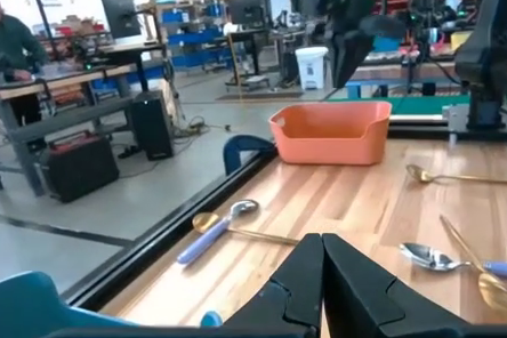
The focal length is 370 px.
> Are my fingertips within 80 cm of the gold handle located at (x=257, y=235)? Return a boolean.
true
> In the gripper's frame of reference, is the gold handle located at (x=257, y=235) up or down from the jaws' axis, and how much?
15.6 cm down
